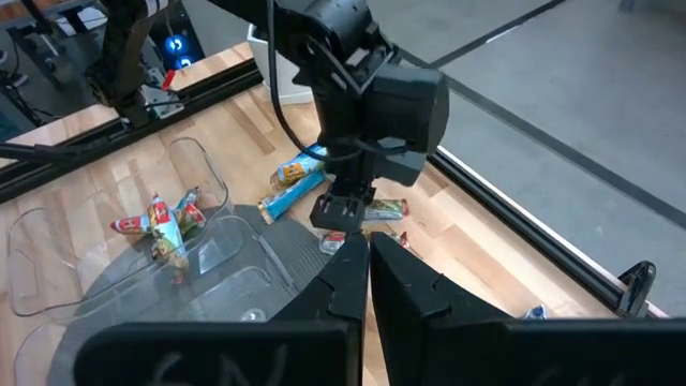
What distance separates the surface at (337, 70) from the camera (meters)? Approximately 0.290 meters.
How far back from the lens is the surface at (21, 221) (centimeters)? The camera is 57.6 centimeters from the surface at (21, 221).
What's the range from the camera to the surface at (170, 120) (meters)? Depth: 0.693 meters.
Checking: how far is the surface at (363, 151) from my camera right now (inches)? Looks like 14.7 inches.
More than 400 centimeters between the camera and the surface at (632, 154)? no
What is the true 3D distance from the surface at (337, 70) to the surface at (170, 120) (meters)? About 0.525 meters.
